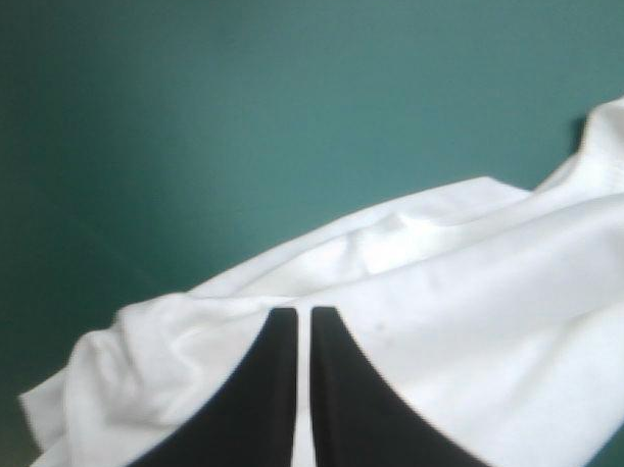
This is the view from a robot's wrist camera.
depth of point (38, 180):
9 inches.
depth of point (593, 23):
10 inches.
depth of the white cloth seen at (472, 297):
9 inches.
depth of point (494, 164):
10 inches.
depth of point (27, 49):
9 inches.
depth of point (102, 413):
8 inches.
